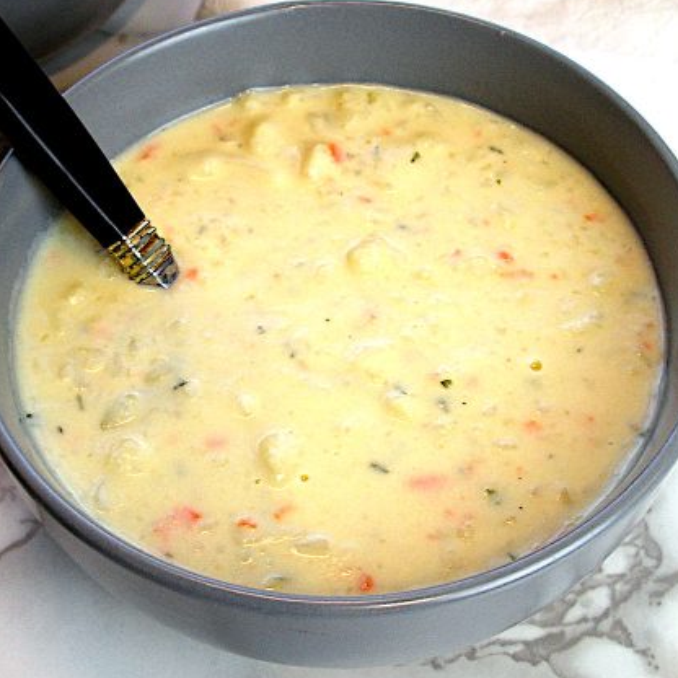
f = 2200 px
**Determine whether the cauliflower soup at x=347, y=344 is narrower than 200 mm.**
Yes.

**Which of these two is further from the camera: the cauliflower soup at x=347, y=344, the bowl rim at x=380, y=598?**
Of the two, the cauliflower soup at x=347, y=344 and the bowl rim at x=380, y=598, the farther is the cauliflower soup.

**What is the distance between the bowl rim at x=380, y=598 and the cauliflower soup at x=347, y=344, measured point to point?**
The distance from the bowl rim at x=380, y=598 to the cauliflower soup at x=347, y=344 is 85 mm.

